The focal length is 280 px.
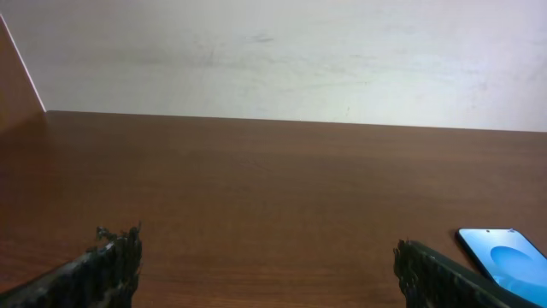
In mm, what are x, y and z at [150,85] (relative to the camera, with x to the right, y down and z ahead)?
(-270, -150, 604)

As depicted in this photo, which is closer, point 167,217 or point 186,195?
point 167,217

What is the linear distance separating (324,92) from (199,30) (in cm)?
28.2

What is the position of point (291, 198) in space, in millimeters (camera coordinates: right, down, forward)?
(24, 61, 394)

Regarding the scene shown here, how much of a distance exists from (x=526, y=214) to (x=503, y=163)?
0.146 m

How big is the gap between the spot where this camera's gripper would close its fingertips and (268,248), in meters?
0.231

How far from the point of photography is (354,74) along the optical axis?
1.865ft

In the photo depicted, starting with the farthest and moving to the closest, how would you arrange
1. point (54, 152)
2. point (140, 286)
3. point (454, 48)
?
point (454, 48), point (54, 152), point (140, 286)

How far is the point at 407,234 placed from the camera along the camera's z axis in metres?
0.337

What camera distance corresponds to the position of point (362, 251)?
1.032ft

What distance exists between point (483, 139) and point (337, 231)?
0.440 meters

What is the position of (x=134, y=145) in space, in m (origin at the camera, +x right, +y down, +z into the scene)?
(-0.258, -0.016, 0.511)

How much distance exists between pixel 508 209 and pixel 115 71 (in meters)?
0.744

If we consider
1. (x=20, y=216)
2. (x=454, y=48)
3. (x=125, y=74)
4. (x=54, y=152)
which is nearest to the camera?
(x=20, y=216)

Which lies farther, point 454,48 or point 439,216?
point 454,48

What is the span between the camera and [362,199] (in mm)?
395

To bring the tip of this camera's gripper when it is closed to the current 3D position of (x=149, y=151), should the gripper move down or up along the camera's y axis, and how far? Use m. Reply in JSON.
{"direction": "up", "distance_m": 0.040}

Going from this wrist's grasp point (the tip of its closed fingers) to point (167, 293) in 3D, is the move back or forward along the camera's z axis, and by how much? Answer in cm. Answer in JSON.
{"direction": "forward", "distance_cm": 16.8}

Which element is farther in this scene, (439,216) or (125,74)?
(125,74)

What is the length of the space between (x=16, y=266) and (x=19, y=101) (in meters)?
0.470

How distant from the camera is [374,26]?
523 mm

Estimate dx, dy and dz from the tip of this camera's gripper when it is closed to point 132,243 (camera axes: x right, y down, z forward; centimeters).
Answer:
(-4.8, -0.3, 0.0)

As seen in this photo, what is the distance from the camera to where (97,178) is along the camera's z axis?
0.421m

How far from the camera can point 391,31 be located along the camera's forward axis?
0.524 meters

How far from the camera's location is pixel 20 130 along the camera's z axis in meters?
0.556

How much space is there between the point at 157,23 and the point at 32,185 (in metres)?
0.354

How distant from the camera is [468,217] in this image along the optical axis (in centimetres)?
36.6
